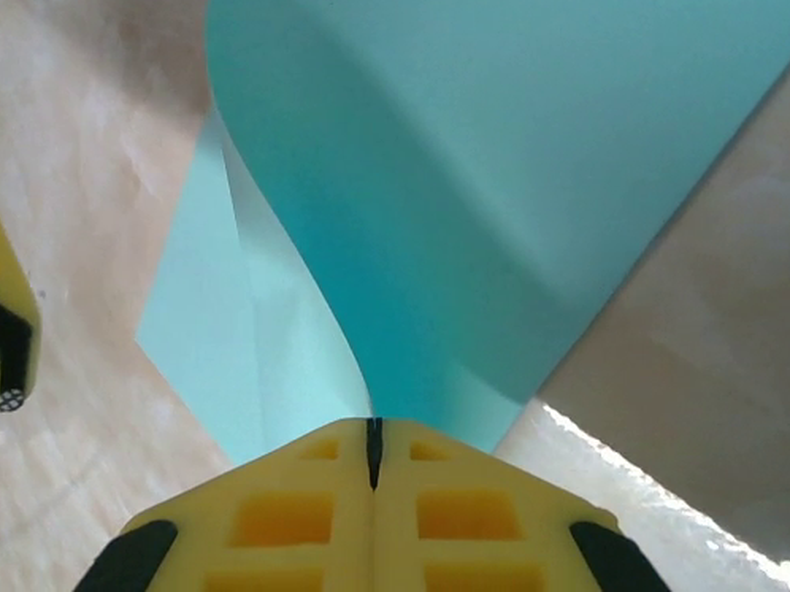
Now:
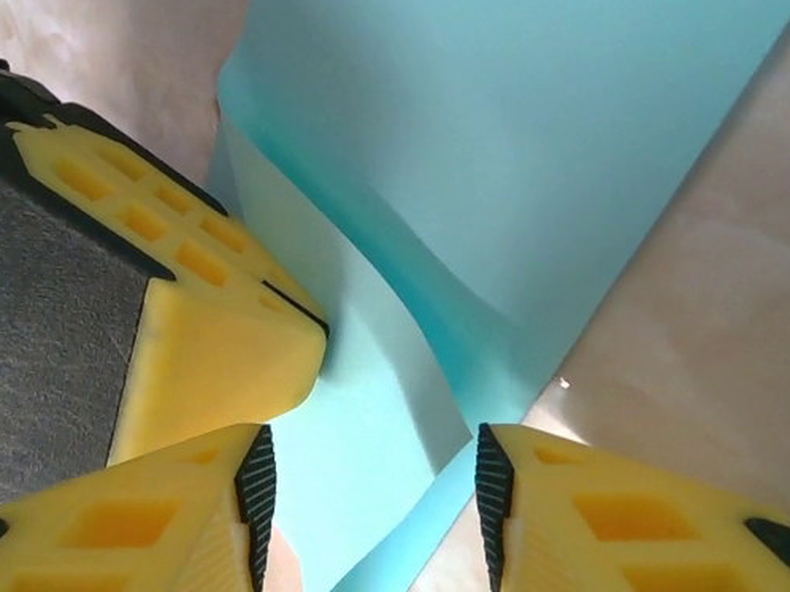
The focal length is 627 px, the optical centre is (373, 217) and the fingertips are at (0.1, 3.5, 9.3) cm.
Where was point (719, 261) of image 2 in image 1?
[762, 215]
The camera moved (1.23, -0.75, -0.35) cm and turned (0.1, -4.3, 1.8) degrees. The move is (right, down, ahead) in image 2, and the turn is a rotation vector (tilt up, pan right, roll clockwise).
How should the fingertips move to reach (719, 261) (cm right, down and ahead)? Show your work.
Same point in image 1: (762, 215)
Lens distortion: small
With the camera's turn undone = (762, 215) rotated by (-0.1, 4.3, -1.8) degrees = (830, 202)
Parallax in x = 830 - 719 = 111 px
Pixels from centre = 830 - 373 = 457 px
Depth = (focal length * move right - pixels from centre * move ahead) / parallax = (627 * 1.23 - 457 * (-0.35)) / 111 = (771.21 - (-159.95)) / 111 = 931.16 / 111 = 8.4 cm
Right of the camera = (x - centre x) * depth / focal length = (719 - 373) * 8.4 / 627 = 4.6 cm
Down from the camera = (y - centre y) * depth / focal length = (261 - 217) * 8.4 / 627 = 0.6 cm
Offset = (right, down, depth) - fingertips = (4.6, 0.6, 8.4) - (0.1, 3.5, 9.3) = (4.5, -2.9, -0.9) cm
Would the fingertips close on that exact spot? no
